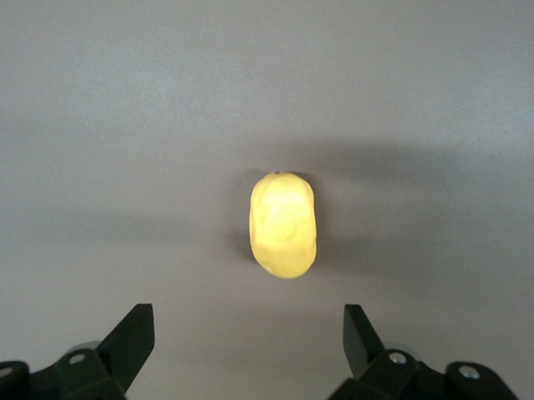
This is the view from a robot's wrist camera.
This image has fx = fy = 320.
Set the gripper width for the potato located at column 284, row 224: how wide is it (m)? about 0.046m
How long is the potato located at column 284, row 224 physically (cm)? about 7.6cm
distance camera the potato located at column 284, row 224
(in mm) about 212mm
